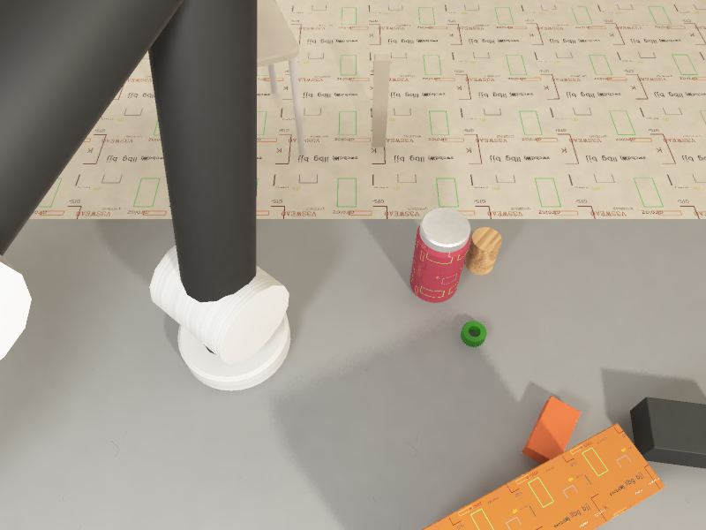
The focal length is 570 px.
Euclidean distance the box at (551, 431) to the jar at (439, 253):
229 mm
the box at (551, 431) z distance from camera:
623 mm
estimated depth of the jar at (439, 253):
650 mm
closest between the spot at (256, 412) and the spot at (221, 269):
the spot at (221, 269)
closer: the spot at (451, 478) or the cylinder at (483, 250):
the spot at (451, 478)
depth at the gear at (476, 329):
712 mm
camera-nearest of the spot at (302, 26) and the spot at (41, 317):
the spot at (41, 317)
